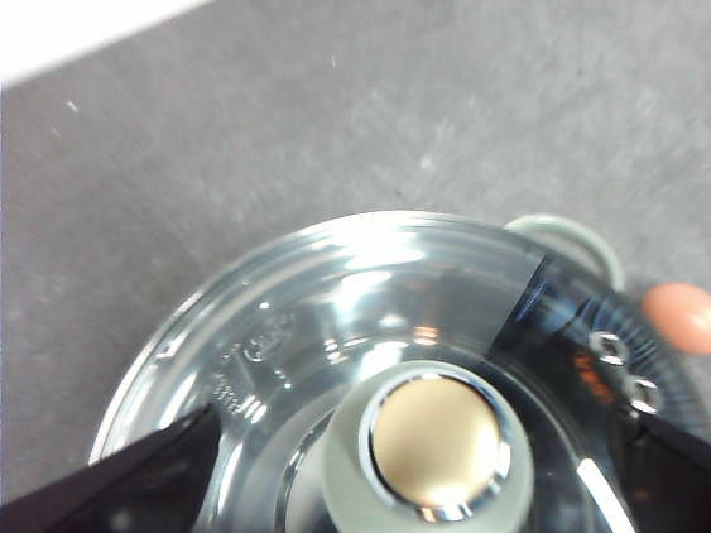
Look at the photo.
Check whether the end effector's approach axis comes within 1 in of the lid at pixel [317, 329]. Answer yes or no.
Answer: No.
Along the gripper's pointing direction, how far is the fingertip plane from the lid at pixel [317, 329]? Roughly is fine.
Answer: 15 cm.
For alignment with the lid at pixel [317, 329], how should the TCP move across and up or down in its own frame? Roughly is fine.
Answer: Left 5 cm and down 4 cm.
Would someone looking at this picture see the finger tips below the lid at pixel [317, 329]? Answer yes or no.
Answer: Yes.
